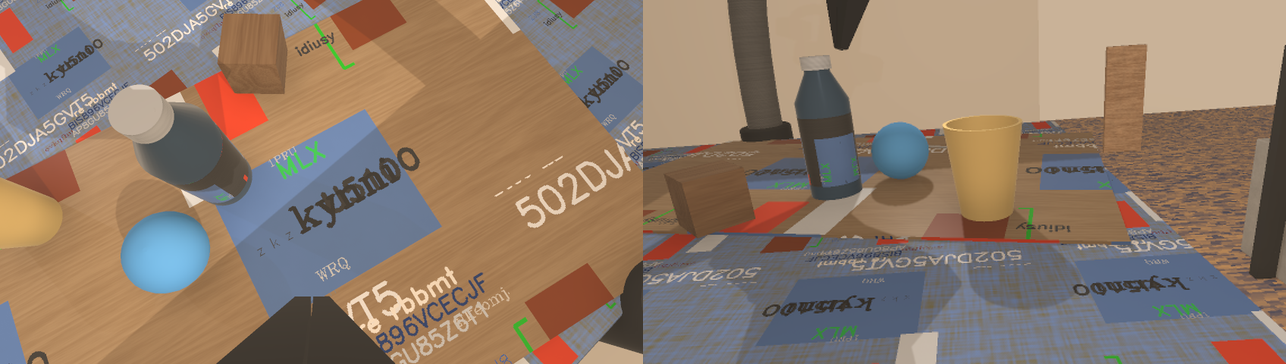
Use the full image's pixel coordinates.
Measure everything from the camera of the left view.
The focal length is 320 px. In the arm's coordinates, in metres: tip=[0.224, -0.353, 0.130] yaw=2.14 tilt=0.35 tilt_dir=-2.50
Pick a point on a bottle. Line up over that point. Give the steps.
Bottle: pixel (180, 144)
Spot straight below the gripper: (322, 283)
Gap right in the picture ~ -0.081 m
Gap up in the picture ~ 0.090 m
Picture right, in the arm's axes = (cos(yaw), sin(yaw)) = (cos(2.14), sin(2.14)) = (-0.539, 0.842)
Picture up, in the arm's axes = (-sin(yaw), cos(yaw)) = (-0.842, -0.539)
Move = gap right * picture right + gap up * picture up = -0.081 * (-0.539, 0.842) + 0.090 * (-0.842, -0.539) = (-0.032, -0.117) m
New position = tip + move = (0.224, -0.353) + (-0.032, -0.117) = (0.192, -0.470) m
Distance to move = sqrt((-0.032)**2 + (-0.117)**2) = 0.121 m
Lined up already (within 0.02 m)? 0.121 >= 0.02, so no
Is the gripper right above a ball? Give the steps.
Ball: pixel (165, 252)
Spot straight below the gripper: (322, 283)
Gap right in the picture ~ -0.113 m
Gap up in the picture ~ 0.029 m
Picture right, in the arm's axes = (cos(yaw), sin(yaw)) = (cos(2.14), sin(2.14)) = (-0.539, 0.842)
Picture up, in the arm's axes = (-sin(yaw), cos(yaw)) = (-0.842, -0.539)
Move = gap right * picture right + gap up * picture up = -0.113 * (-0.539, 0.842) + 0.029 * (-0.842, -0.539) = (0.036, -0.111) m
New position = tip + move = (0.224, -0.353) + (0.036, -0.111) = (0.260, -0.464) m
Distance to move = sqrt(0.036**2 + (-0.111)**2) = 0.117 m
Lined up (within 0.02 m)? 0.117 >= 0.02, so no
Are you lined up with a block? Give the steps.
Block: pixel (253, 52)
Spot straight below the gripper: (322, 283)
Gap right in the picture ~ -0.057 m
Gap up in the picture ~ 0.203 m
Picture right, in the arm's axes = (cos(yaw), sin(yaw)) = (cos(2.14), sin(2.14)) = (-0.539, 0.842)
Picture up, in the arm's axes = (-sin(yaw), cos(yaw)) = (-0.842, -0.539)
Move = gap right * picture right + gap up * picture up = -0.057 * (-0.539, 0.842) + 0.203 * (-0.842, -0.539) = (-0.140, -0.157) m
New position = tip + move = (0.224, -0.353) + (-0.140, -0.157) = (0.084, -0.510) m
Distance to move = sqrt((-0.140)**2 + (-0.157)**2) = 0.210 m
Lined up (within 0.02 m)? 0.210 >= 0.02, so no
